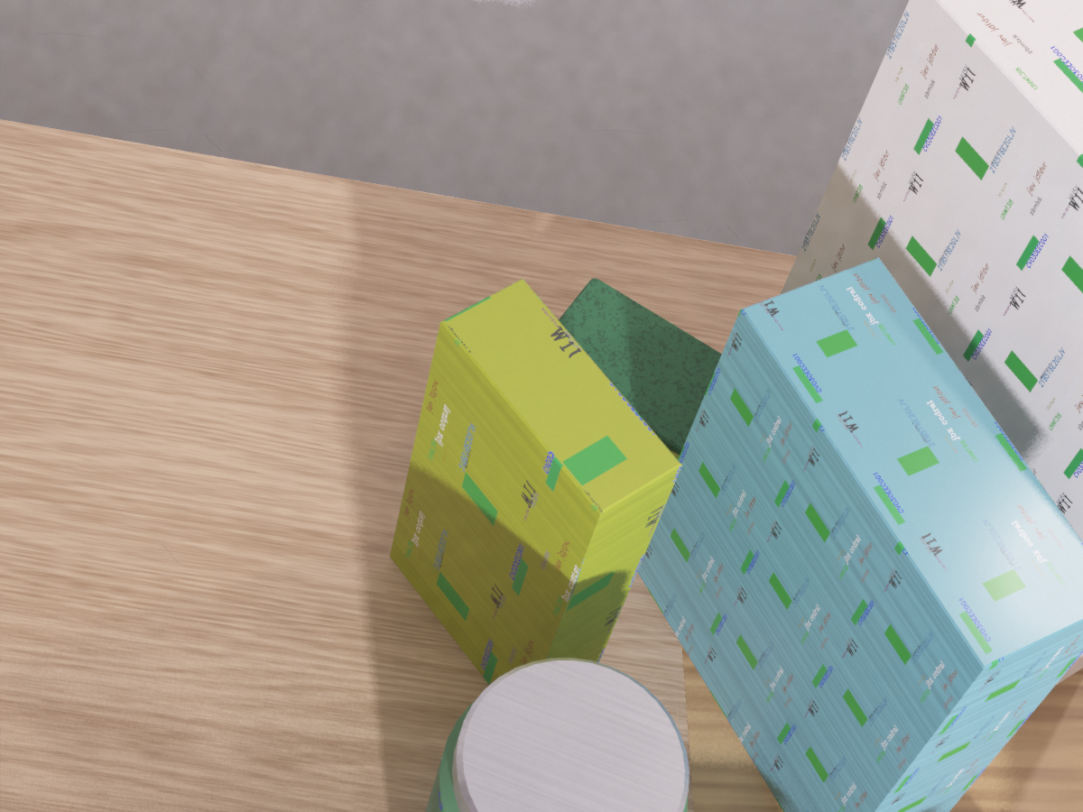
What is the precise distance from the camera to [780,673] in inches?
34.04

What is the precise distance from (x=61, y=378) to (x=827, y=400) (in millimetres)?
366

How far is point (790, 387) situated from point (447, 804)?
191 millimetres

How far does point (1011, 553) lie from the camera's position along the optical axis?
754 millimetres

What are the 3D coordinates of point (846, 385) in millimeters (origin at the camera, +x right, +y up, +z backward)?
(110, 7, -781)

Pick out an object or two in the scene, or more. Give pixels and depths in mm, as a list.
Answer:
- box [526, 489]: 797 mm

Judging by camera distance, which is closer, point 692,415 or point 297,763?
point 297,763

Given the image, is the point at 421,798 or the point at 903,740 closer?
the point at 903,740

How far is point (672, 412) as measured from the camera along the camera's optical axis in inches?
37.94

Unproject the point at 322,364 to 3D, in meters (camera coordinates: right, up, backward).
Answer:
(-0.100, 0.019, -0.989)

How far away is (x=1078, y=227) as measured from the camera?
773mm

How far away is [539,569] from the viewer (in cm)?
82.1

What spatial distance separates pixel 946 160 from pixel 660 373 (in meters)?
0.200

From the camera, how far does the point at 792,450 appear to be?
0.793 m

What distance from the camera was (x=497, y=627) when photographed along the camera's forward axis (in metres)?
0.879

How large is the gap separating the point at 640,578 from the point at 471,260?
0.182m

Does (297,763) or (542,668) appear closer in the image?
(542,668)

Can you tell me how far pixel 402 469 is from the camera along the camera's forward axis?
3.169 ft
